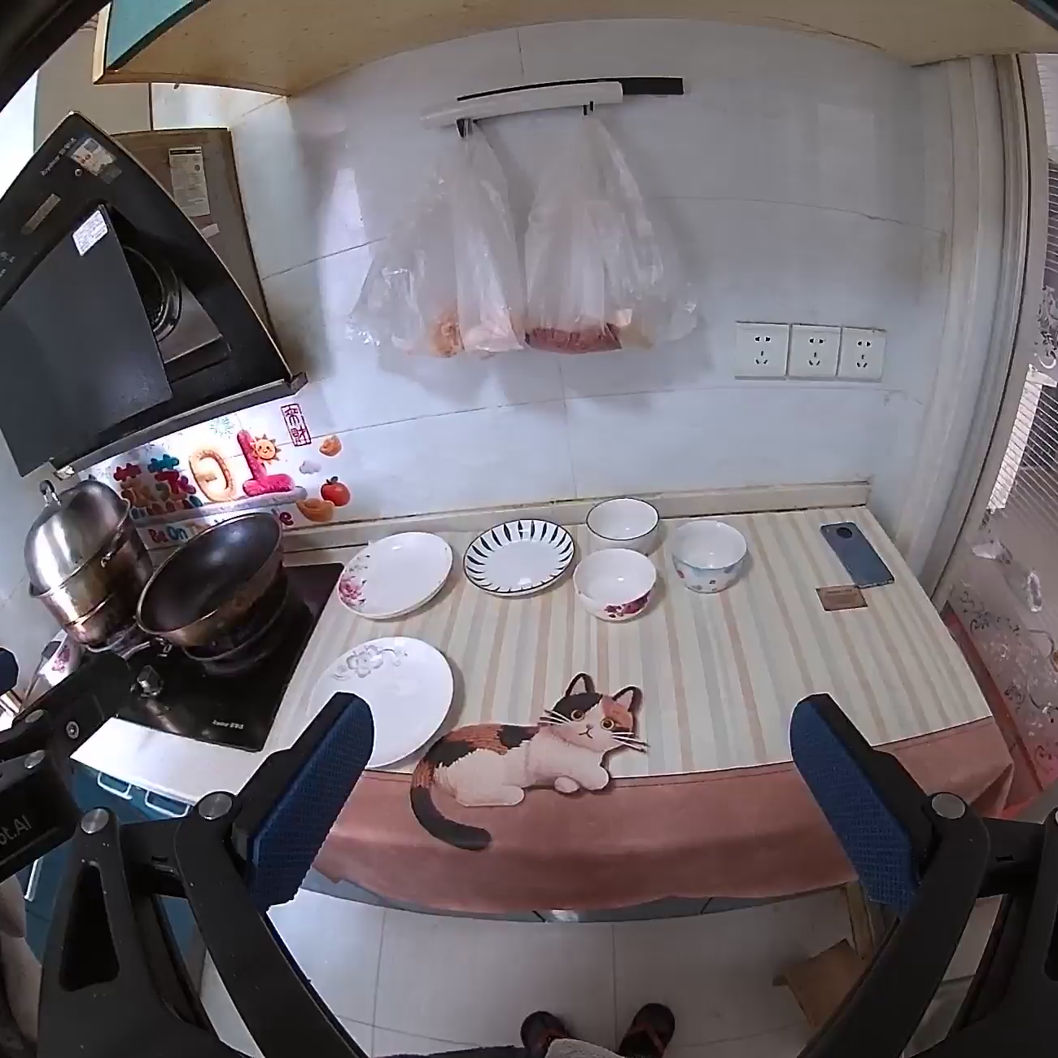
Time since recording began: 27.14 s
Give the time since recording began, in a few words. 27.14 seconds
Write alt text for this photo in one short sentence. Plates and bowls sit on a striped cloth with a cat design in a kitchen, beside a stove with pans.
Does the blue-striped plate seen at (519, 557) fit in 8.3 cm of space side to side? no
What would you say the width of the red-flowered bowl seen at (614, 584) is? Use centimetres. 11.6
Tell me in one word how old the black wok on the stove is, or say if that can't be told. Unknown
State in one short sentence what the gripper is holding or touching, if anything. The gripper is open and isn't holding anything.
